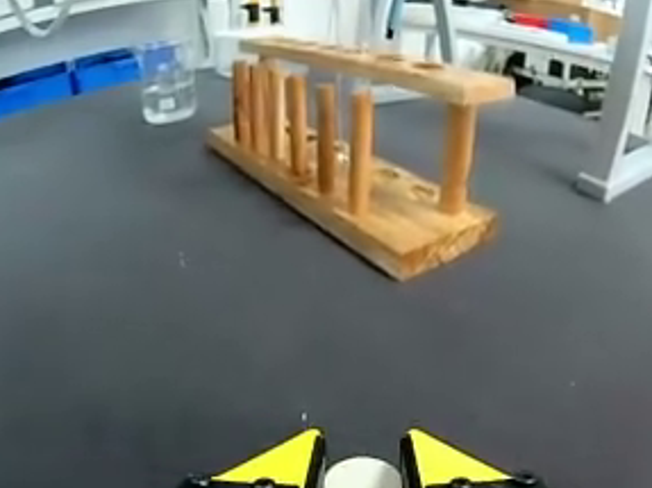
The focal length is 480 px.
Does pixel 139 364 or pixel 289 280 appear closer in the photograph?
pixel 139 364

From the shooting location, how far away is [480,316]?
0.19m

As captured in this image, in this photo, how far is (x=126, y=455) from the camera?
0.13 meters

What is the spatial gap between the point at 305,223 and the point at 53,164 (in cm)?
27.3

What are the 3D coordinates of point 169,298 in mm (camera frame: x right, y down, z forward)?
(-70, 24, 204)

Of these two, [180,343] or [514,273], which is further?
[514,273]

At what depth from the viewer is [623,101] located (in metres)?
0.27

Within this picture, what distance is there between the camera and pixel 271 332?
184 millimetres

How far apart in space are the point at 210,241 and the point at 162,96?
27.8 cm

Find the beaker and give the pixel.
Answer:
[169,82]

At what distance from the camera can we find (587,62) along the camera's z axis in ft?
5.33

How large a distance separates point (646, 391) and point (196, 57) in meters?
2.47

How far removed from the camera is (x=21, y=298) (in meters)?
0.20

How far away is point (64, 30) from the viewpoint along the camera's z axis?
1.87 m

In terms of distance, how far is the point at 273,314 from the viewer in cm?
19.3

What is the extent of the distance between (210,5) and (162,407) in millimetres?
2350

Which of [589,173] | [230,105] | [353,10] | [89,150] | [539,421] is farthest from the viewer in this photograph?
[230,105]

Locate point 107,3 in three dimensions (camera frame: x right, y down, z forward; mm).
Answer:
(-826, -895, 1493)
